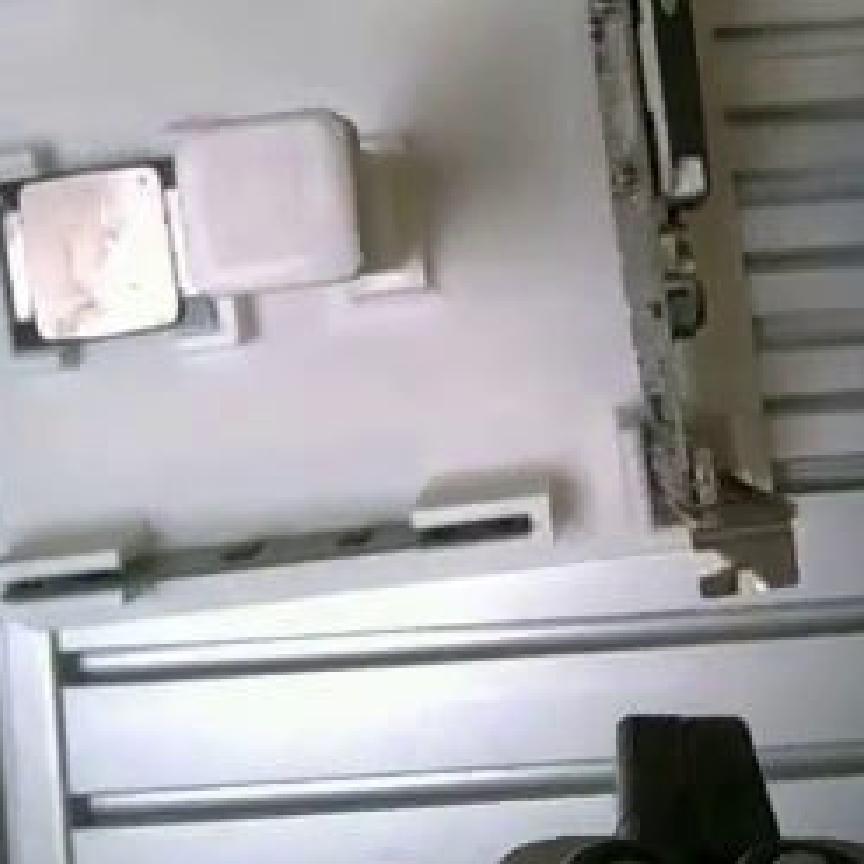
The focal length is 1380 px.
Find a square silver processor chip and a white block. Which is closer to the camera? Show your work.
Square silver processor chip: pixel (96, 253), depth ≈ 35.4 cm
White block: pixel (288, 208), depth ≈ 22.5 cm
Depths: 22.5 < 35.4
Closer: white block
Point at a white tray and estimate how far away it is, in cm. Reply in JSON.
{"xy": [484, 15], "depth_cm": 36.6}
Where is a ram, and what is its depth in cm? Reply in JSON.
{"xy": [655, 120], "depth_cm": 29.5}
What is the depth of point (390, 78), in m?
0.366
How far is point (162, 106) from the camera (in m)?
0.367
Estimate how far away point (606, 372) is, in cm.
36.7
